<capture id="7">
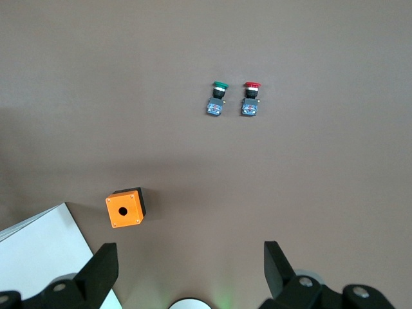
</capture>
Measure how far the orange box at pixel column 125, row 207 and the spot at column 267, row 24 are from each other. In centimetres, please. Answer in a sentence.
A string stretched from the orange box at pixel column 125, row 207 to the spot at column 267, row 24 would measure 56.3 centimetres.
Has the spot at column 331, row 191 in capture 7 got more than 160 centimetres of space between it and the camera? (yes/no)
no
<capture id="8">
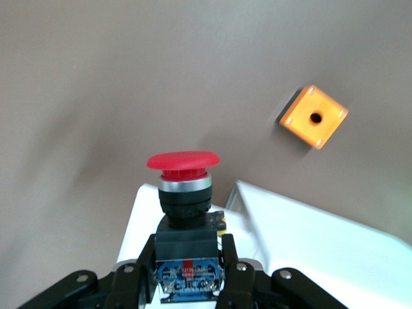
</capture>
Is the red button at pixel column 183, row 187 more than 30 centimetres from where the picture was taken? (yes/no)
no
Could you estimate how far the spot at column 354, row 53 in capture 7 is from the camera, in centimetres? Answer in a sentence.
The distance between the lens and the spot at column 354, row 53 in capture 7 is 61.0 centimetres.
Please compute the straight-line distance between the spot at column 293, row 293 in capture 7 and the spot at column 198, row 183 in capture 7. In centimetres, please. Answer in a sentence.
The straight-line distance between the spot at column 293, row 293 in capture 7 and the spot at column 198, row 183 in capture 7 is 57.0 centimetres.
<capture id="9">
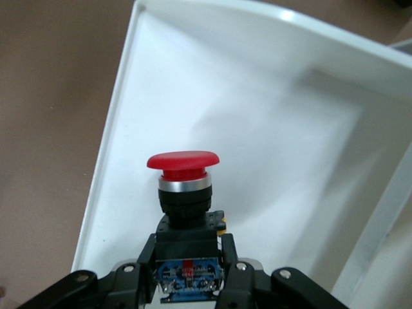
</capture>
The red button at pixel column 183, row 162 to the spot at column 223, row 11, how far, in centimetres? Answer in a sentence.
The vector from the red button at pixel column 183, row 162 to the spot at column 223, row 11 has a length of 7.7 centimetres.
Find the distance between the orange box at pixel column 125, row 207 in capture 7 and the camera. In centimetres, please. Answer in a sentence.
The orange box at pixel column 125, row 207 in capture 7 has a depth from the camera of 60.8 centimetres.
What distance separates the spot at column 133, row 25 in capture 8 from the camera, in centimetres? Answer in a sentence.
From where the picture was taken, the spot at column 133, row 25 in capture 8 is about 44.5 centimetres away.
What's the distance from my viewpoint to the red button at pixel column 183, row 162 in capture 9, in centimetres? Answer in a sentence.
From the lens, the red button at pixel column 183, row 162 in capture 9 is about 13.0 centimetres away.
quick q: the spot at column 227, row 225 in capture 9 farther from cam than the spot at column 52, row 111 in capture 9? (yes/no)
no
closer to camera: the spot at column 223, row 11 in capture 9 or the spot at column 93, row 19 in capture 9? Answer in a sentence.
Looking at the spot at column 223, row 11 in capture 9 and the spot at column 93, row 19 in capture 9, the camera sits closer to the spot at column 223, row 11 in capture 9.
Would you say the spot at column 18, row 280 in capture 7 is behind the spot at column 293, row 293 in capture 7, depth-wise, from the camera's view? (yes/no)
yes
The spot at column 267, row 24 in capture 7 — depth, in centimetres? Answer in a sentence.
The spot at column 267, row 24 in capture 7 lies at roughly 60.0 centimetres from the camera.
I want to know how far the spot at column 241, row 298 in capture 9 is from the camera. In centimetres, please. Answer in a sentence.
Relative to the camera, the spot at column 241, row 298 in capture 9 sits at a depth of 8.7 centimetres.
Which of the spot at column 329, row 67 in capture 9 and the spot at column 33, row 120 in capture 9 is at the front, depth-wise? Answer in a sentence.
Comparing how far the spot at column 329, row 67 in capture 9 and the spot at column 33, row 120 in capture 9 are from the camera, the nearer is the spot at column 329, row 67 in capture 9.
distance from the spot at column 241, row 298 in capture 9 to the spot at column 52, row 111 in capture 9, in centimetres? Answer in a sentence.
Going straight from the spot at column 241, row 298 in capture 9 to the spot at column 52, row 111 in capture 9 covers 33.4 centimetres.
